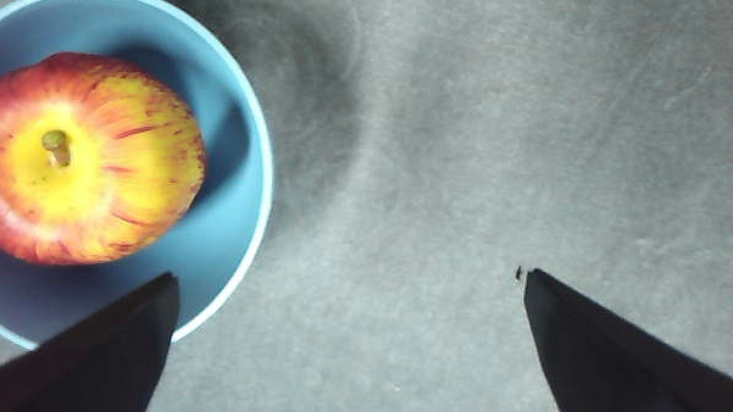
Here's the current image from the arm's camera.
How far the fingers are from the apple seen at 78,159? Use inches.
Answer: About 4.0 inches
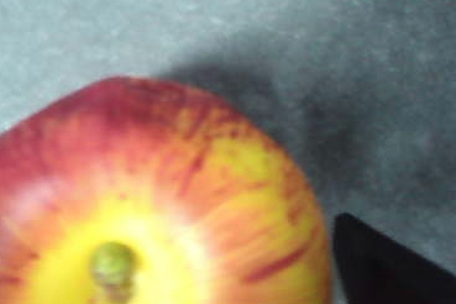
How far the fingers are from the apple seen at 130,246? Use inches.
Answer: About 1.7 inches
